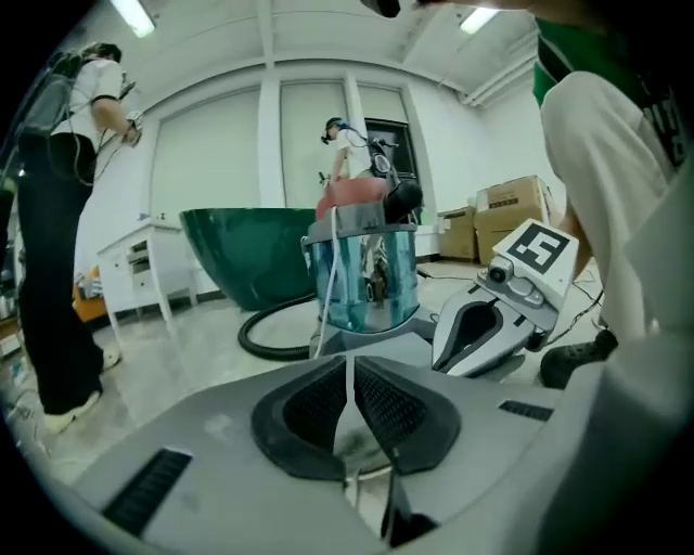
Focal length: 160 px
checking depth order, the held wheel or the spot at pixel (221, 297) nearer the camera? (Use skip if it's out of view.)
skip
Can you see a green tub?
Yes
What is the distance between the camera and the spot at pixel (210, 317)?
About 0.861 metres
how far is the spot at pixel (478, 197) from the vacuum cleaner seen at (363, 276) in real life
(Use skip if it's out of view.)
About 1.455 metres
